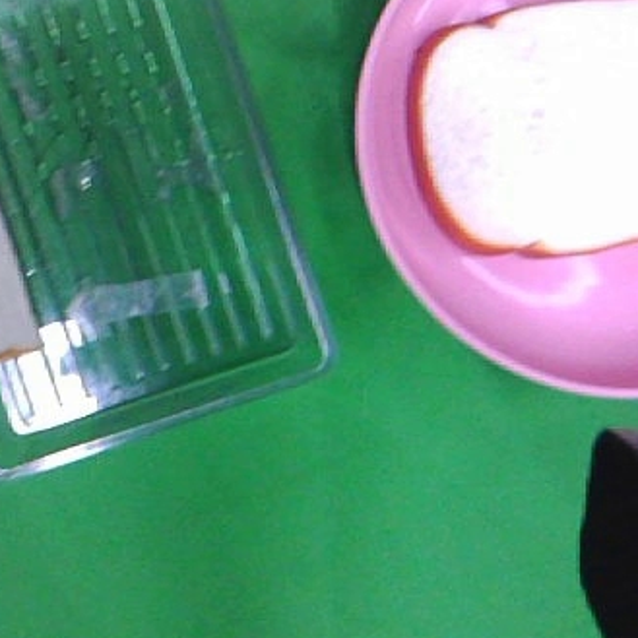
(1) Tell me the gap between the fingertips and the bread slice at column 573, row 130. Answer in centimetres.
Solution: 30.2 cm
